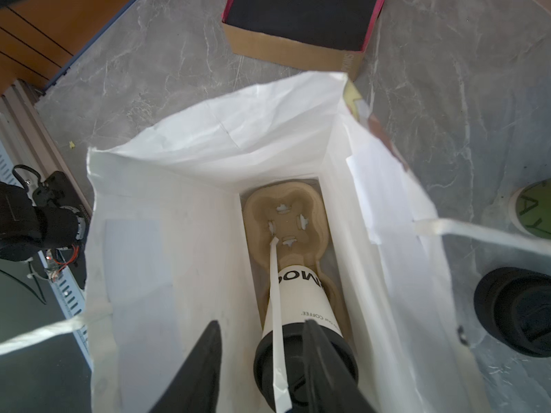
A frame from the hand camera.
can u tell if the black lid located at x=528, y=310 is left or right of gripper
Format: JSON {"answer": "right"}
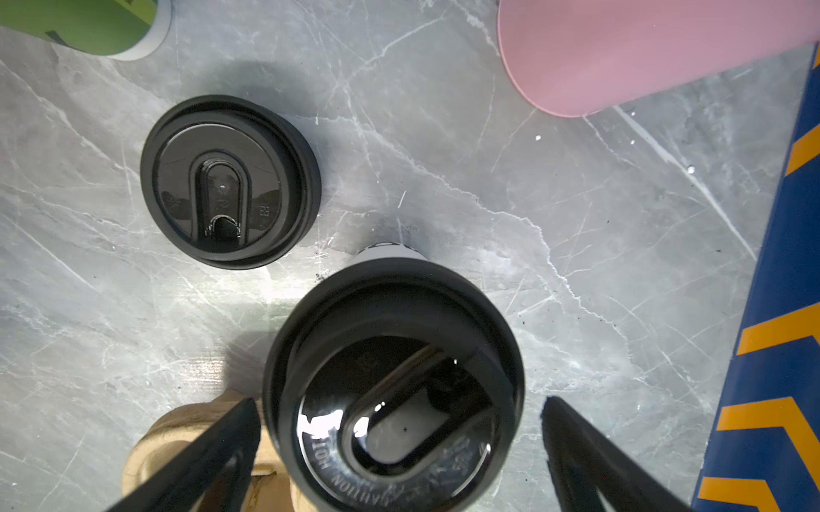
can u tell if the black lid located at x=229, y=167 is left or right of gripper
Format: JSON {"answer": "left"}
